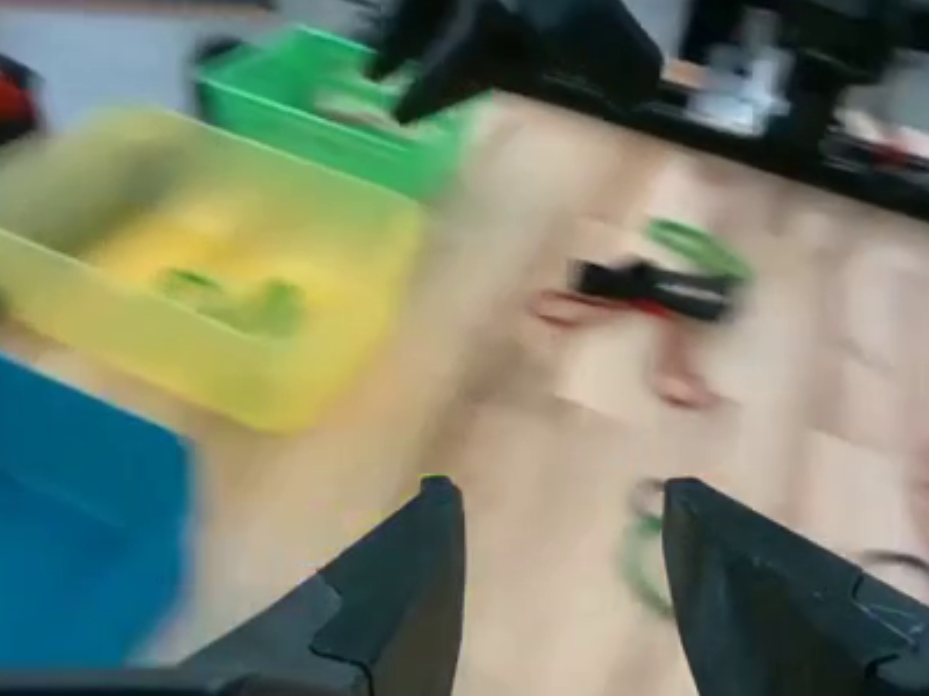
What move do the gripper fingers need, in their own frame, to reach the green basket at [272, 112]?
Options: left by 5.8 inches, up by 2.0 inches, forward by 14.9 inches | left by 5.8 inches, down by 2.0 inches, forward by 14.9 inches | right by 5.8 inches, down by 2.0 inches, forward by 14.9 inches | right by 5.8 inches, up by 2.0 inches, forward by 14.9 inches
left by 5.8 inches, up by 2.0 inches, forward by 14.9 inches
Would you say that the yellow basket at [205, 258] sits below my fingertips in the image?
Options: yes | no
no
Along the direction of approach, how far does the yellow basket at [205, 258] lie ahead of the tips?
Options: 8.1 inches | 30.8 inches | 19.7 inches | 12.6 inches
12.6 inches
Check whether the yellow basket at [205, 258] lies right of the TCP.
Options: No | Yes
No
